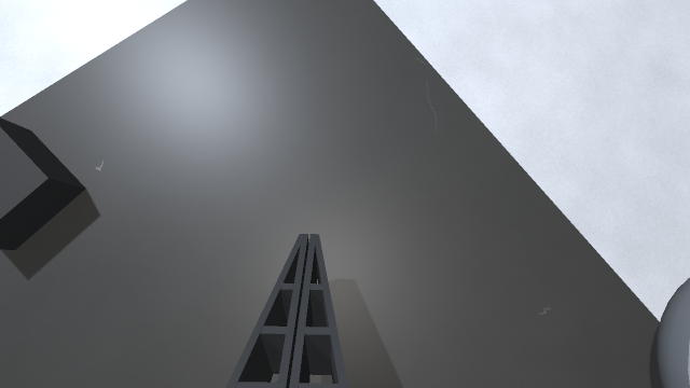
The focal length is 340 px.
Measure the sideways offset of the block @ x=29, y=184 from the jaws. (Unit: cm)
8.6 centimeters left

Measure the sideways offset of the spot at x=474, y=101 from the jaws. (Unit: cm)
6.0 centimeters right

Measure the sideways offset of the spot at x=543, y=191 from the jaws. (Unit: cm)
8.4 centimeters right

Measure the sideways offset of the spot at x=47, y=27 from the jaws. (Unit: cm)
10.5 centimeters left

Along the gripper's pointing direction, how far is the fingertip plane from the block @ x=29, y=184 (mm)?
13 millimeters

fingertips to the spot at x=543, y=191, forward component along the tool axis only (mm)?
31 millimeters

